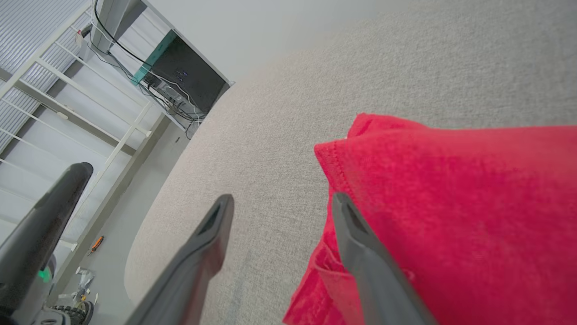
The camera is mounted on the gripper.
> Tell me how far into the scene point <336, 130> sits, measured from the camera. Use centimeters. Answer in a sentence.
I'd estimate 23 cm.
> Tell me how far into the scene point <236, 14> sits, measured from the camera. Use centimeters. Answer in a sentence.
I'd estimate 70 cm.
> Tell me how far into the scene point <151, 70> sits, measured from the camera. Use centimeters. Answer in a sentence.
I'd estimate 121 cm.
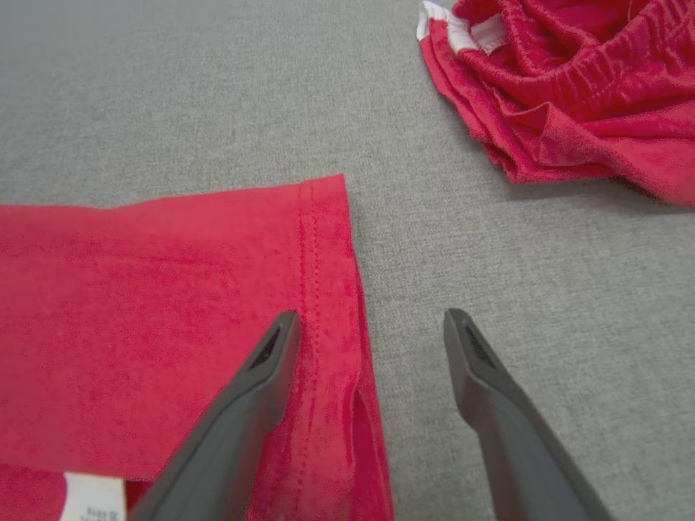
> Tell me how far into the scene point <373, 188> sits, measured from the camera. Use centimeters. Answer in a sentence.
I'd estimate 14 cm.
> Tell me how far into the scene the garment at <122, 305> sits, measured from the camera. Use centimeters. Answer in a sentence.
I'd estimate 12 cm.
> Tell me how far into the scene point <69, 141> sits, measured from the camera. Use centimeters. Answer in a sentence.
I'd estimate 17 cm.
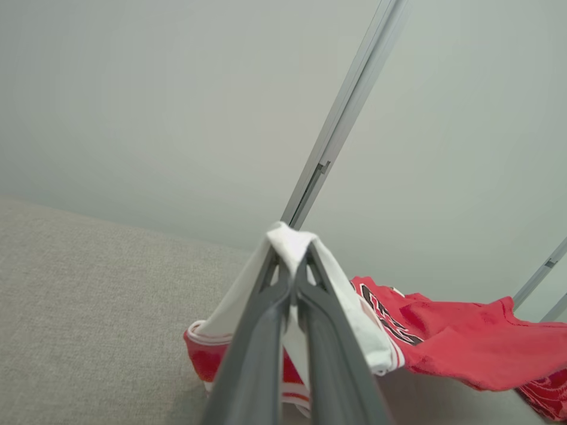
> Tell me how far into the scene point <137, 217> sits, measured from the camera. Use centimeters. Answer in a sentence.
I'd estimate 66 cm.
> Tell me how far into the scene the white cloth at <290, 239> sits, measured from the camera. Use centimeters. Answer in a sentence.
I'd estimate 10 cm.
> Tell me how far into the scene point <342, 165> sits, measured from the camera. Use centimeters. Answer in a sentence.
I'd estimate 71 cm.
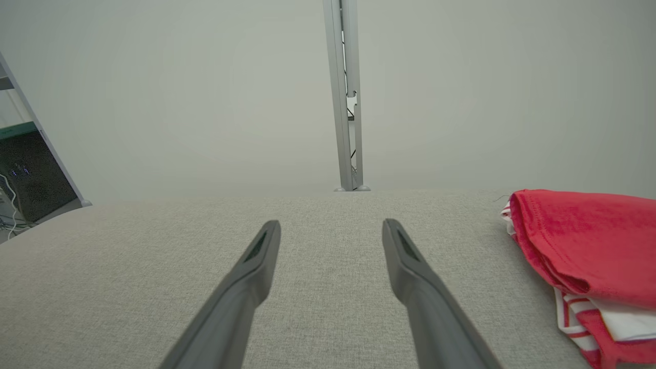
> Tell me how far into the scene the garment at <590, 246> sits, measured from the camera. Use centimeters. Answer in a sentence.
I'd estimate 21 cm.
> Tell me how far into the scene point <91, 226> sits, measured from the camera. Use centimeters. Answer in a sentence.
I'd estimate 45 cm.
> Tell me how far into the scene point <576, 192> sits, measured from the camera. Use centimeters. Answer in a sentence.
I'd estimate 24 cm.
